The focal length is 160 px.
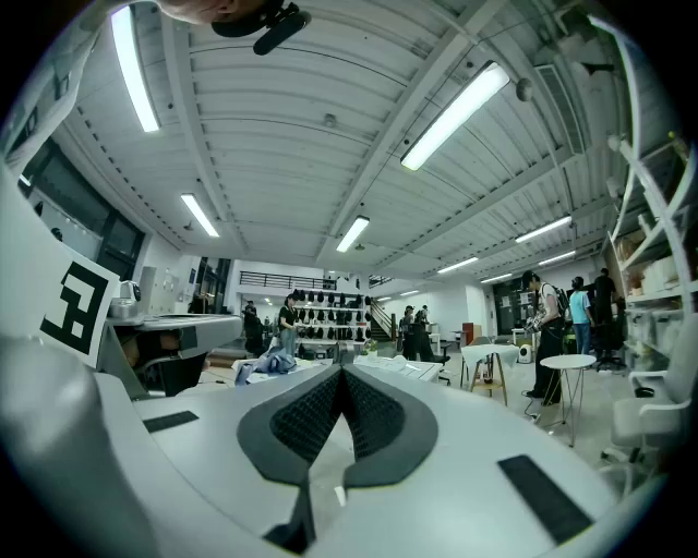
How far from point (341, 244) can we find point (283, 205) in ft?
4.09

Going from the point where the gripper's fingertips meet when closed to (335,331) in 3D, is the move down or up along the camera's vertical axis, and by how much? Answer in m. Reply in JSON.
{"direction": "down", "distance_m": 1.110}

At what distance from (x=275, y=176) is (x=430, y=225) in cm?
277.4

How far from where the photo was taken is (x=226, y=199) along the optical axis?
7.143ft

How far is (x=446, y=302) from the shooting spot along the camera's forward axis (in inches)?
191.55

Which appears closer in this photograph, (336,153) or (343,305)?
(336,153)

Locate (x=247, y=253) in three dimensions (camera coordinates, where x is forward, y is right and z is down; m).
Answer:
(3.905, -2.523, -0.806)

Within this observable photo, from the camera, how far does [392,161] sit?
65.51 inches

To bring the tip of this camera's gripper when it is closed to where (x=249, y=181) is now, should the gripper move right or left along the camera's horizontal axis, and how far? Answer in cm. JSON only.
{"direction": "left", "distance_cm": 131.4}

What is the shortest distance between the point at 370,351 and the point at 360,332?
2.92 metres

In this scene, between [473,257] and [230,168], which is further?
[473,257]

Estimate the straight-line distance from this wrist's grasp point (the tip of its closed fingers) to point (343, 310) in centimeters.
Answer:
390.5

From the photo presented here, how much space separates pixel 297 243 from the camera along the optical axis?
147.31 inches

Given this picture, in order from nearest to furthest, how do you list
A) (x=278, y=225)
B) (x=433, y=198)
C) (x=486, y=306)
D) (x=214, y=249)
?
(x=433, y=198)
(x=278, y=225)
(x=214, y=249)
(x=486, y=306)

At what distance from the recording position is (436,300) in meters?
5.07

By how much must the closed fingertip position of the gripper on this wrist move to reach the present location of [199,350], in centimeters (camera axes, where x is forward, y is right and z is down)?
(1.1, -12.8, 0.9)

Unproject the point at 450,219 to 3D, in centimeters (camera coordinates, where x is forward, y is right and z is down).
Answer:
(257.5, 194.0, -117.5)

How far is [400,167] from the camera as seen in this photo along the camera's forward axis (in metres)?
1.73

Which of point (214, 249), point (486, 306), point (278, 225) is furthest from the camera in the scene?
point (486, 306)

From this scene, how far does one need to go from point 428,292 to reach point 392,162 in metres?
4.68

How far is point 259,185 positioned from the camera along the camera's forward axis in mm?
1998

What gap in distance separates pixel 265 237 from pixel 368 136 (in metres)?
2.90

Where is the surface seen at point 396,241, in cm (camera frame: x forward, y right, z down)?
(358.8, 119.2, -97.5)

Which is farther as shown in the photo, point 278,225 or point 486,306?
point 486,306

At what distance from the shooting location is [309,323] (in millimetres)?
3638

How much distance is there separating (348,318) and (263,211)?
2992 millimetres

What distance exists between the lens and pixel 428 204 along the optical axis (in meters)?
2.33
